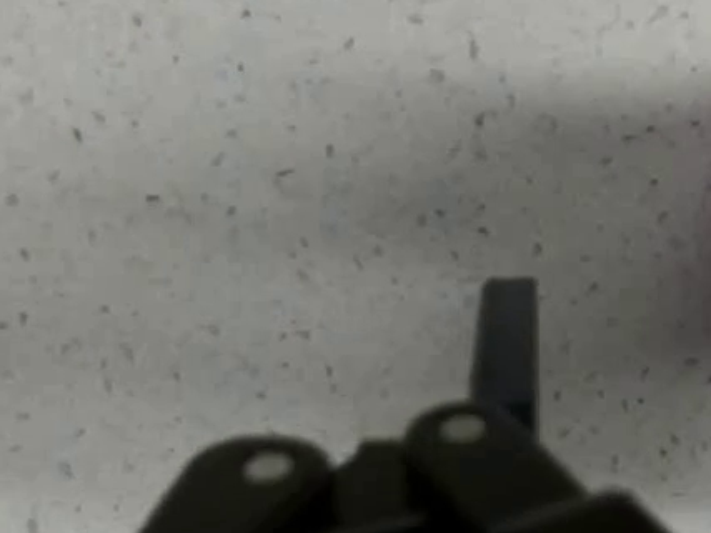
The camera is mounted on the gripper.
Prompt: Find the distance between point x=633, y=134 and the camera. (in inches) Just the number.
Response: 10.1

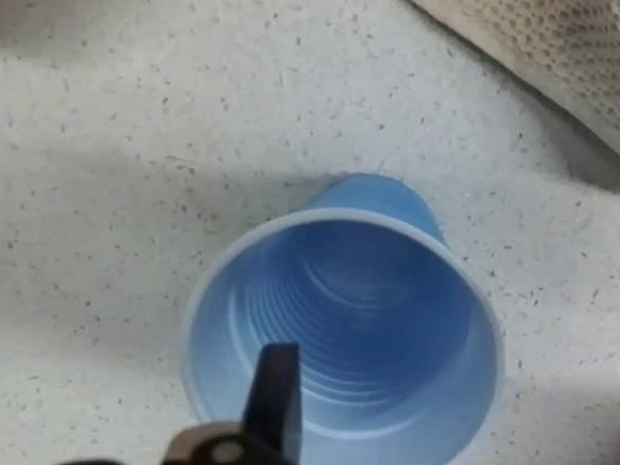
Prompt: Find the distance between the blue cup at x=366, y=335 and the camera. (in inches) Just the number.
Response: 12.7

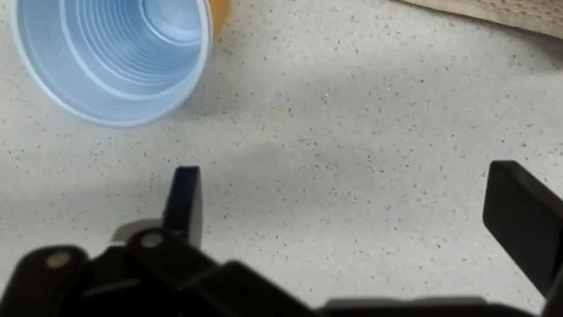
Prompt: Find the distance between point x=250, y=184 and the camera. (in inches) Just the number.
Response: 15.2

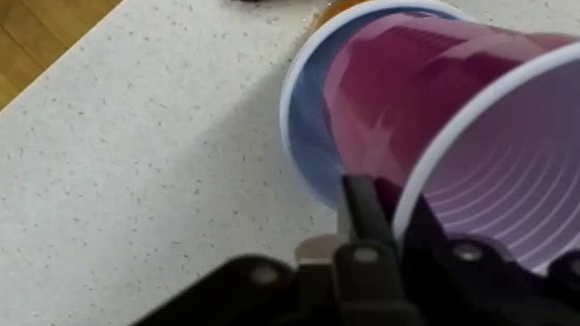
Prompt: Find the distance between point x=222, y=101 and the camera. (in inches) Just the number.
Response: 16.0

